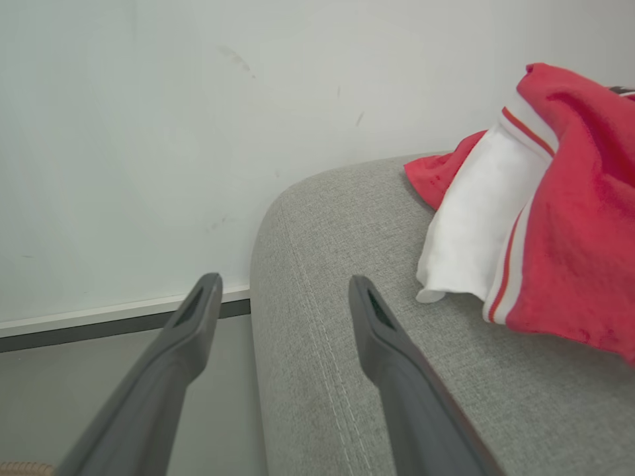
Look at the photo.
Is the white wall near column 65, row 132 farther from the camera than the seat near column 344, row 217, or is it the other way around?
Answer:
I think the white wall.
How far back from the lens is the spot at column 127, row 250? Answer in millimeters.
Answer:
Roughly 481 mm.
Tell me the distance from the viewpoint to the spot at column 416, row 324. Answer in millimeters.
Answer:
The spot at column 416, row 324 sits about 168 mm away.
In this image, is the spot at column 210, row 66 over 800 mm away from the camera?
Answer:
No
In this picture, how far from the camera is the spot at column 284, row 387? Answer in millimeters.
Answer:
It's 187 mm away.
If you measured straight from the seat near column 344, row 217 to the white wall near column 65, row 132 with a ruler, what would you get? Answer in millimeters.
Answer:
Roughly 371 mm in a straight line.
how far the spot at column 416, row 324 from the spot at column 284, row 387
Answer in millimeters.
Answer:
Around 87 mm.
